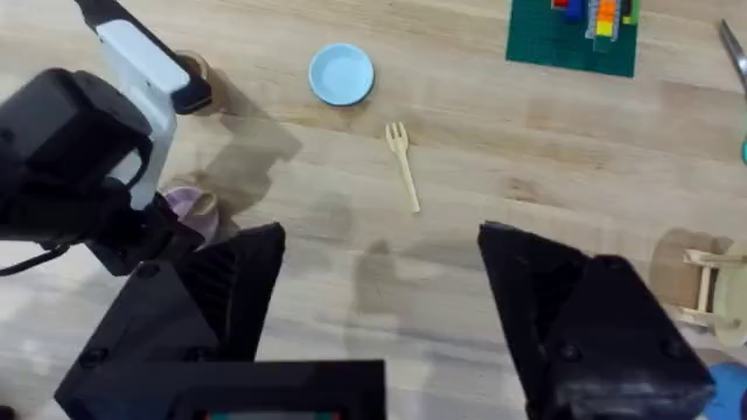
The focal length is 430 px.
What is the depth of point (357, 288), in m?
0.498
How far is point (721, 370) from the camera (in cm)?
47.8
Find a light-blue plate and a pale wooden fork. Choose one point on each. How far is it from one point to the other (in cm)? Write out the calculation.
Light-blue plate: pixel (341, 68), depth ≈ 52.8 cm
Pale wooden fork: pixel (398, 139), depth ≈ 51.6 cm
Difference across the image ≈ 11.4 cm
Depth difference = 52.8 − 51.6 = 1.2 cm
Straight-line distance = √(difference across the image² + depth difference²) = √(11.4² + 1.2²) = 11.5 cm
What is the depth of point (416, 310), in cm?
49.5
